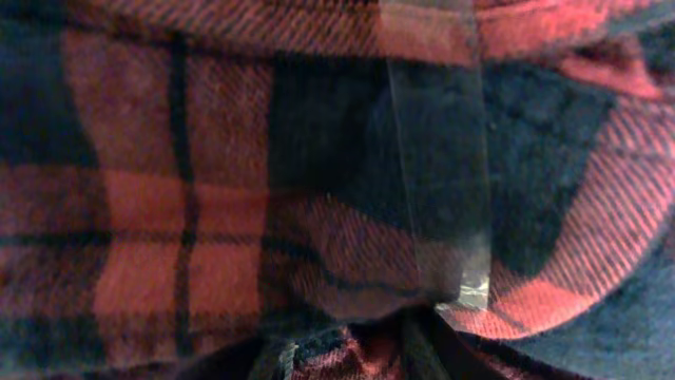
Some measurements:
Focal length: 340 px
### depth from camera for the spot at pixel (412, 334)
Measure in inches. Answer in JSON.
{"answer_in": 3}

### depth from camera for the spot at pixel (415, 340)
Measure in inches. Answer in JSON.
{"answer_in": 3}

